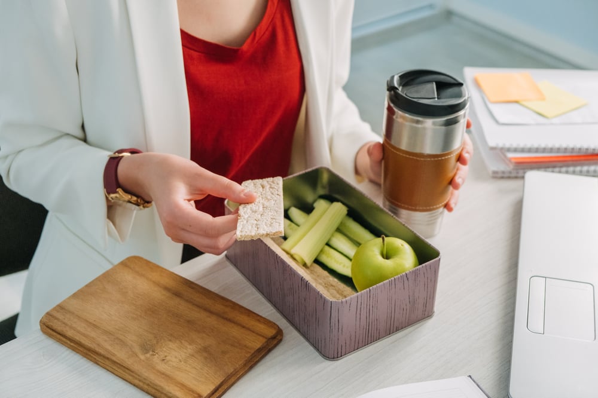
Edge to edge, the crispbread cracker seen at (262, 210) spans 4 cm.
The travel mug seen at (421, 146) is approximately 8 cm in width.
The larger object between the orange sticky note seen at (509, 87) and the green apple seen at (381, 261) turns out to be the orange sticky note.
The span of the black mug lid seen at (427, 92) along its longest direction is 8 cm.
